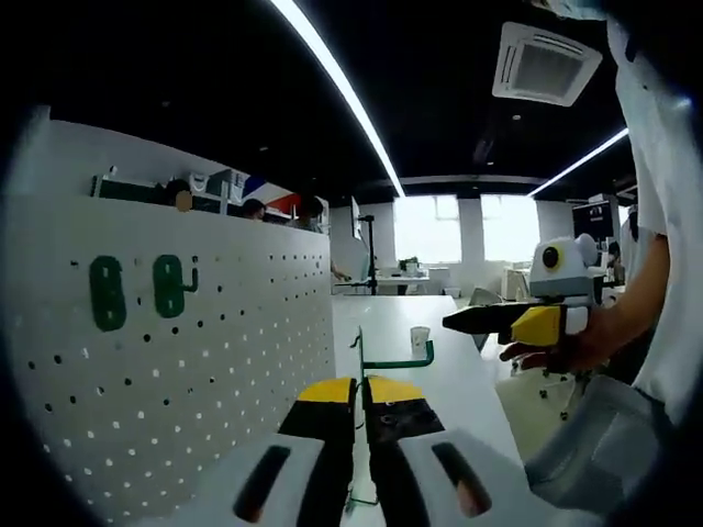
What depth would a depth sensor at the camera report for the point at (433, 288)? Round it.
3.4 m
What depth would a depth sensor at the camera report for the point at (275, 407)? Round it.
0.2 m
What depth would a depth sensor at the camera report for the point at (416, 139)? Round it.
3.4 m
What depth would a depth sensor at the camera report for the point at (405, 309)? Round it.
1.4 m
